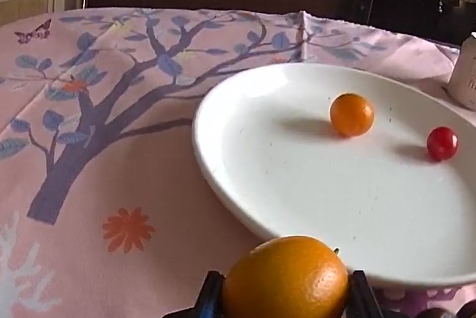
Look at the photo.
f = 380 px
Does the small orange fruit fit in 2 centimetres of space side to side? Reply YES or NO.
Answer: NO
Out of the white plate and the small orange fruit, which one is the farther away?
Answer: The small orange fruit
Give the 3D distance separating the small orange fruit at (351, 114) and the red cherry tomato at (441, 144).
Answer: ~8.3 centimetres
